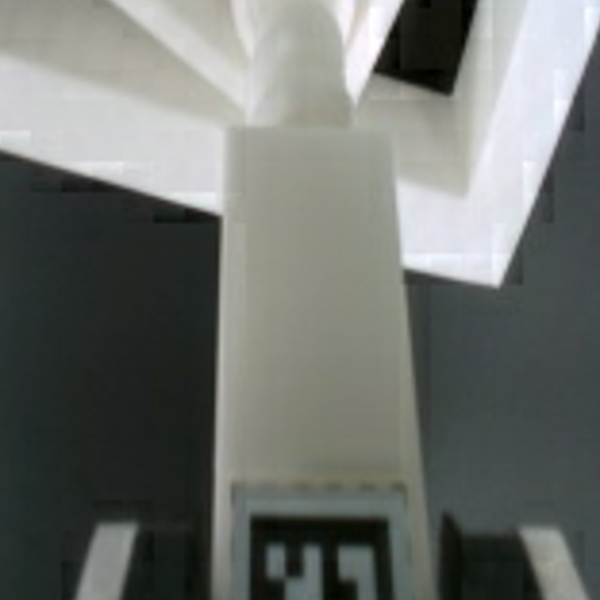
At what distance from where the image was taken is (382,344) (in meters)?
0.08

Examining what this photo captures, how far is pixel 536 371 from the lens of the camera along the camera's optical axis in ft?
0.87

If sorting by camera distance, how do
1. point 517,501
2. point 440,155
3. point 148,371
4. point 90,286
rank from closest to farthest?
1. point 440,155
2. point 90,286
3. point 148,371
4. point 517,501

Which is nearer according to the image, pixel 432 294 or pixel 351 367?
pixel 351 367

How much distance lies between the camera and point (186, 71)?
178mm

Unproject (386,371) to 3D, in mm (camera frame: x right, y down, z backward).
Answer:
(11, 5, -81)

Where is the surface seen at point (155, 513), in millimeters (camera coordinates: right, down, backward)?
(-74, 61, -312)

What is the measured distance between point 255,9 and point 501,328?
0.14 meters

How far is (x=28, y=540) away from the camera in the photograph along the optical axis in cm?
32.4

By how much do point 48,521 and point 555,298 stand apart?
0.825 ft

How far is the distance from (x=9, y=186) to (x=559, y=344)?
22.2cm

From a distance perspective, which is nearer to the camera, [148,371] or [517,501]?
[148,371]

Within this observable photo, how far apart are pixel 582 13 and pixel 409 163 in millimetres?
52

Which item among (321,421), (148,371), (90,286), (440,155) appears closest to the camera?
(321,421)

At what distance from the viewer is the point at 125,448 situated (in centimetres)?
29.0

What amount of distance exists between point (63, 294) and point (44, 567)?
12.7 cm

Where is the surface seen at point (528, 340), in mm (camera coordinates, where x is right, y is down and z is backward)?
(95, 9, -257)

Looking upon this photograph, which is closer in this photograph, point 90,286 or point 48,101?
point 48,101

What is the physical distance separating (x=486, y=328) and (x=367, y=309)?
18.4 centimetres

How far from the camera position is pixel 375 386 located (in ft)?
0.27

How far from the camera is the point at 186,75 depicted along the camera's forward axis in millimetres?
178

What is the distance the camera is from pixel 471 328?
0.26 metres

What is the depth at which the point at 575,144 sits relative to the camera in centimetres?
21.6
